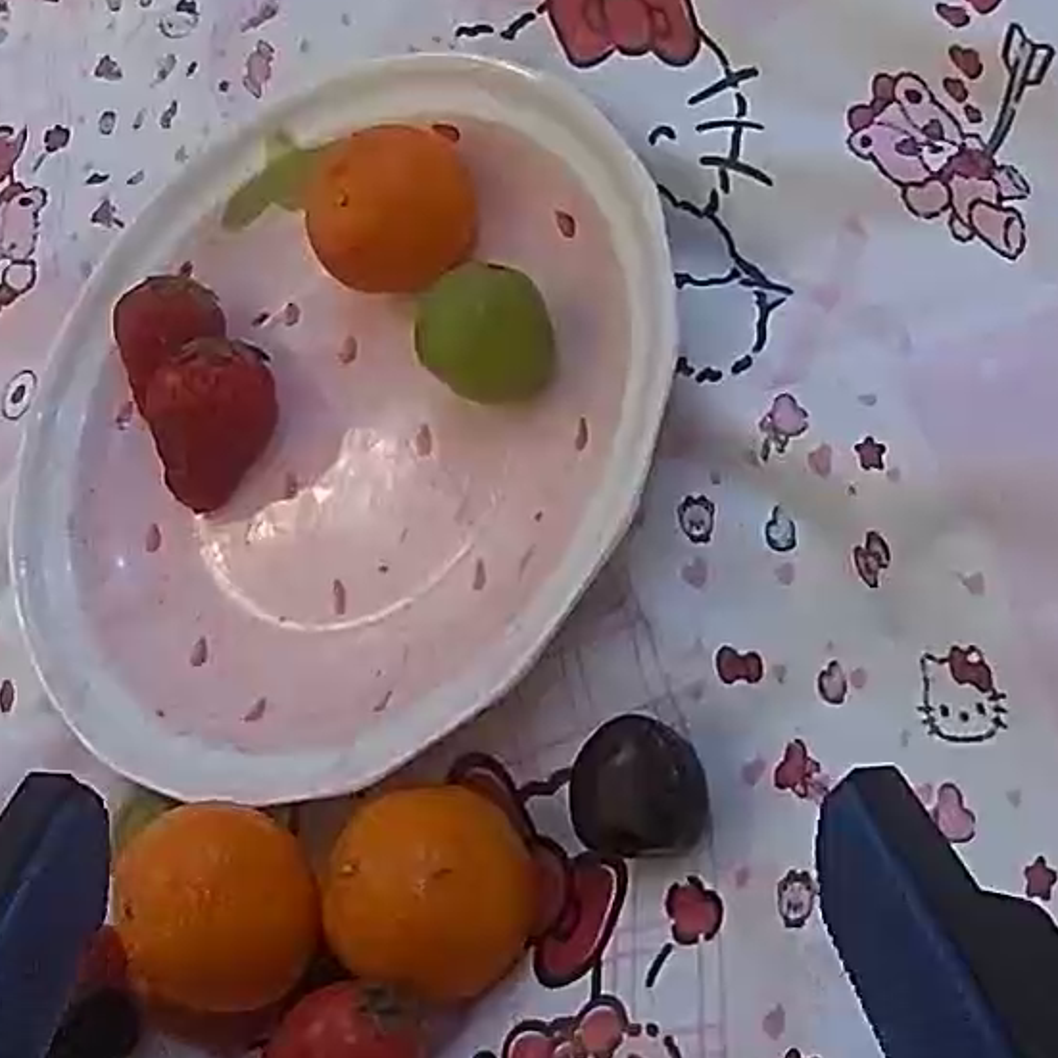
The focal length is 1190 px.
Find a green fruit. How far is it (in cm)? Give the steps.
Location: (482, 325)
Opposite edges: (413, 333), (553, 333)
Span in pixels = 553 − 413 = 140 px
True span ≈ 3.2 cm
Depth = focal length × true span ÷ span in pixels = 1190 × 3.2 ÷ 140 = 27.2 cm
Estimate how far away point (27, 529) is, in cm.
32.2
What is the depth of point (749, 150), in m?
0.252
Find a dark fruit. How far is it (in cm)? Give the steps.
Location: (642, 793)
Opposite edges: (629, 714), (645, 855)
Span in pixels = √((645 − 629)² + (855 − 714)²) = 142 px
True span ≈ 2.6 cm
Depth = focal length × true span ÷ span in pixels = 1190 × 2.6 ÷ 142 = 21.8 cm
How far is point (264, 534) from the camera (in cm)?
30.8
